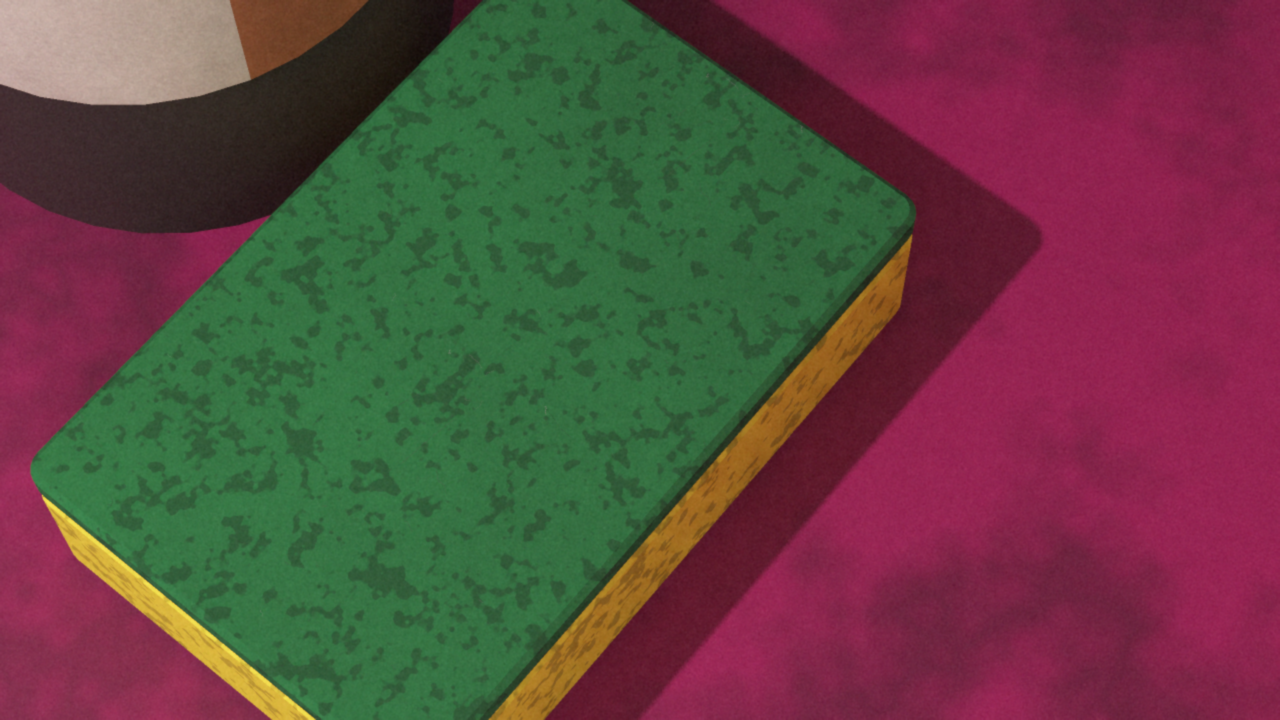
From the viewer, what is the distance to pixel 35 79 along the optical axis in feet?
1.28

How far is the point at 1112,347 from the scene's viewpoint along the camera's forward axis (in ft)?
1.38

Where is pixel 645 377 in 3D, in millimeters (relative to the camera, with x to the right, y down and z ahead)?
(1, 2, 384)

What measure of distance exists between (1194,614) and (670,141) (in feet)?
0.34

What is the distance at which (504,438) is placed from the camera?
14.99 inches

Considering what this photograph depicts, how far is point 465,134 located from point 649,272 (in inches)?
1.38

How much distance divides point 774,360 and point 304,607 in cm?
7.4

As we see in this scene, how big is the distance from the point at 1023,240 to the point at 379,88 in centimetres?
10.2

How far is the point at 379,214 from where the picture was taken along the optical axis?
396 mm

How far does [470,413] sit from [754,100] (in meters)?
0.06

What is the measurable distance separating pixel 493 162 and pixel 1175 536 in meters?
0.12

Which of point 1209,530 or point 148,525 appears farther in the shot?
point 1209,530

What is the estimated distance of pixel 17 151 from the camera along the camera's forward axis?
41.6 cm

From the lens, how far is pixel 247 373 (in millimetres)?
385

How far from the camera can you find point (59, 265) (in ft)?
1.40

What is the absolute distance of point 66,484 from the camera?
0.38 m

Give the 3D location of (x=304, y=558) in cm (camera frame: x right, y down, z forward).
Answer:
(-4.5, 2.7, 37.3)

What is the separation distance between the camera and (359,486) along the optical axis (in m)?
0.38

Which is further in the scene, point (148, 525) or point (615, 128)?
point (615, 128)

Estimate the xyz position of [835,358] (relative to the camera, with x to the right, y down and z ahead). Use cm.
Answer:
(2.9, 0.0, 40.6)
